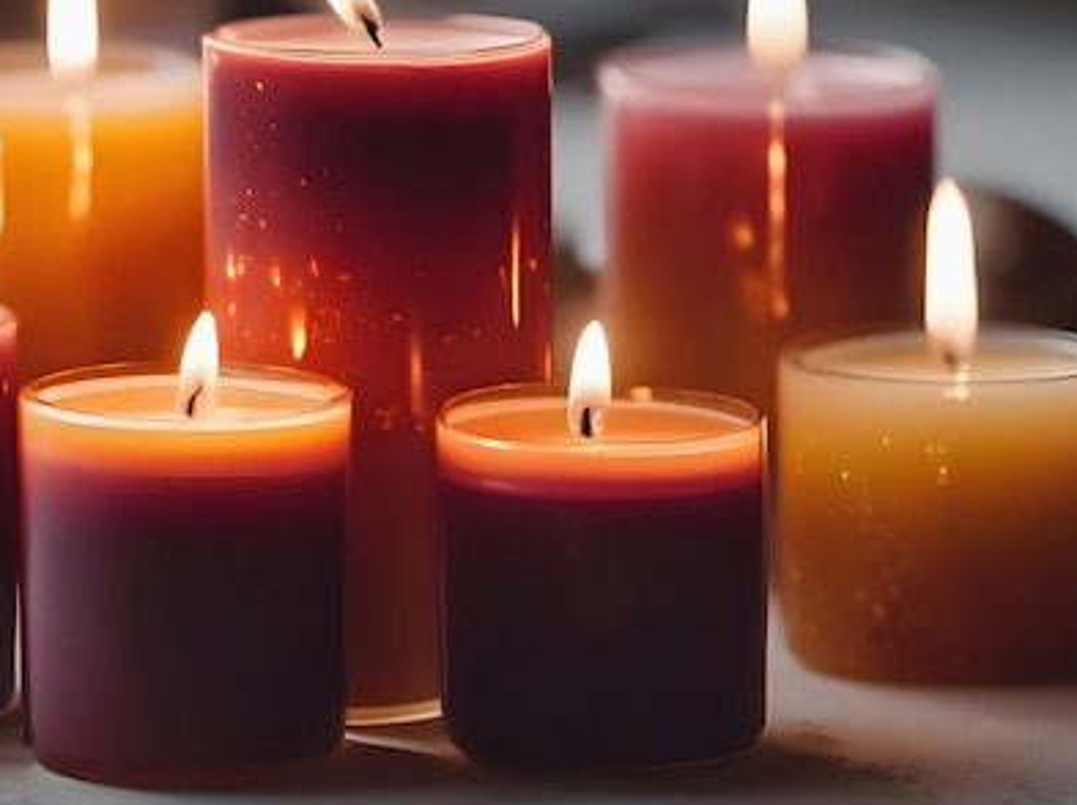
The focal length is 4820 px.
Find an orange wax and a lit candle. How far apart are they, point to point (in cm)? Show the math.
Orange wax: pixel (946, 505), depth ≈ 98.2 cm
Lit candle: pixel (385, 264), depth ≈ 95.1 cm
Offset across the image ≈ 12.5 cm
Depth offset = 98.2 - 95.1 = 3.1 cm
Total distance = √(offset across the image² + depth offset²) = √(12.5² + 3.1²) = 12.9 cm
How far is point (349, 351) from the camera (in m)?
0.956
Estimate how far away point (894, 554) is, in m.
0.988
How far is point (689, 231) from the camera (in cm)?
106.9
